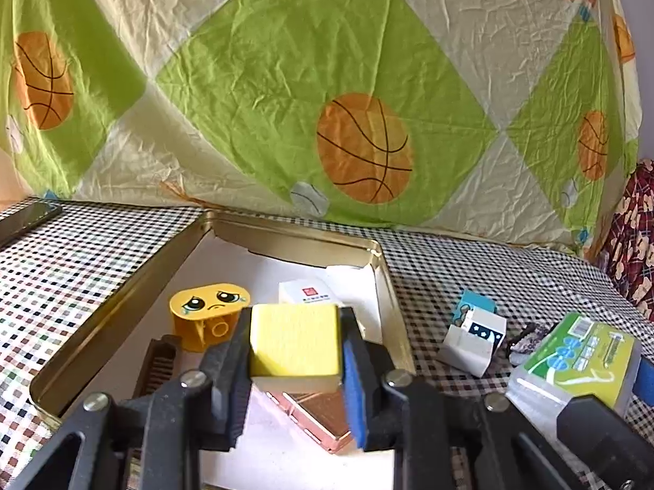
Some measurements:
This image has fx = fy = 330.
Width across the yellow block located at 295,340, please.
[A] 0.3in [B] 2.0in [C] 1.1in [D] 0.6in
C
